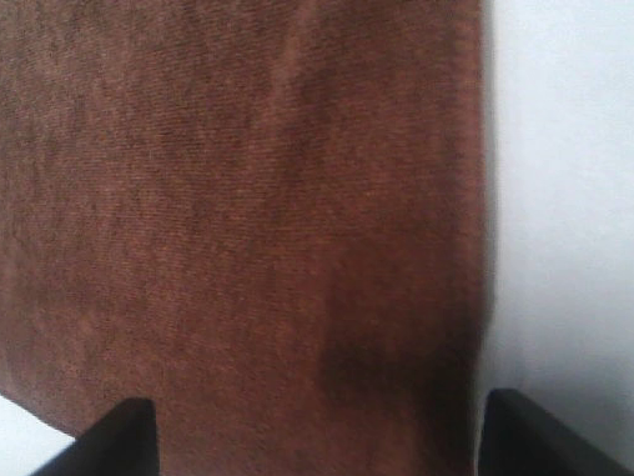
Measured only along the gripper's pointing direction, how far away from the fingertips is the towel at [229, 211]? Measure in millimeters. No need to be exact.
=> 62
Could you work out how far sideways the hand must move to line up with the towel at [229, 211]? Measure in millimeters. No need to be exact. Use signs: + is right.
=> -22
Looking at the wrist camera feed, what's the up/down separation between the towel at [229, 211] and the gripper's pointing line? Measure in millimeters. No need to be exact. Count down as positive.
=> -29
